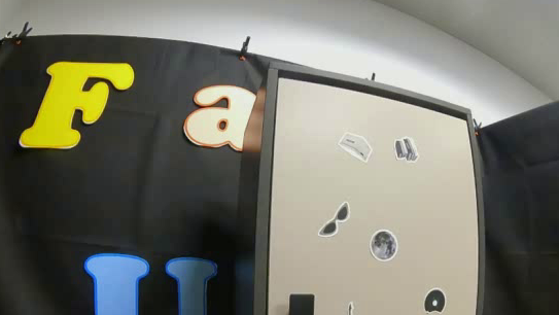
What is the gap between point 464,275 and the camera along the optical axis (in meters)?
0.42

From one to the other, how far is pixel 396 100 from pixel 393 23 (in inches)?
52.08

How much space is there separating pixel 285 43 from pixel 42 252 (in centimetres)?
111.4

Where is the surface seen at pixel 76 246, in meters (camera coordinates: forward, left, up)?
(0.657, 0.491, -0.210)

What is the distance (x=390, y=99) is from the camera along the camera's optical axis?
21.14 inches

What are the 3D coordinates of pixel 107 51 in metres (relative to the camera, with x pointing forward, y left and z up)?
(0.895, 0.529, 0.406)

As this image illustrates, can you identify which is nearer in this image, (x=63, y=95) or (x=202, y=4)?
(x=63, y=95)

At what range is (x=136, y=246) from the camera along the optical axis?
70.2cm

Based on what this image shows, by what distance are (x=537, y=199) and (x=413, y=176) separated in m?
0.80

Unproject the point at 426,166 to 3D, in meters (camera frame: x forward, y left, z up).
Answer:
(0.488, -0.232, -0.007)

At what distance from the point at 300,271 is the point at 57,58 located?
3.327 feet

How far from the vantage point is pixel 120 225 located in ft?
2.33

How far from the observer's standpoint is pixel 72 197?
2.293ft

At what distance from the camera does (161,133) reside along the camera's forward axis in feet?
2.75

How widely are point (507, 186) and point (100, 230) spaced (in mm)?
1329

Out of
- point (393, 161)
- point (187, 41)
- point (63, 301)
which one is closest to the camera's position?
point (393, 161)

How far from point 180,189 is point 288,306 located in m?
0.51

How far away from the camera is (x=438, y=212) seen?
0.46 meters

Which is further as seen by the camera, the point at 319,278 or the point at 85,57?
the point at 85,57

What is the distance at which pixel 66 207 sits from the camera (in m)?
0.68

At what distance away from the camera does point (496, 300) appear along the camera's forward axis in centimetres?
85.6

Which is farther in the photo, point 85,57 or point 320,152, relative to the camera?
point 85,57

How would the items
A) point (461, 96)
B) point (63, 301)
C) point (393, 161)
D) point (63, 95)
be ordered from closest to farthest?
point (393, 161) < point (63, 301) < point (63, 95) < point (461, 96)
